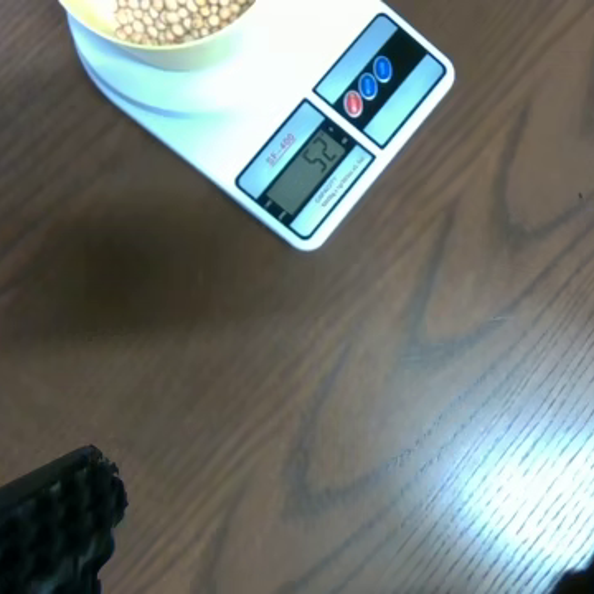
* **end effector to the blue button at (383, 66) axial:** 29 centimeters
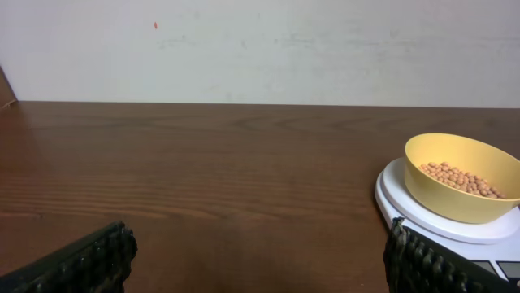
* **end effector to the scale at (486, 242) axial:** 12 centimeters
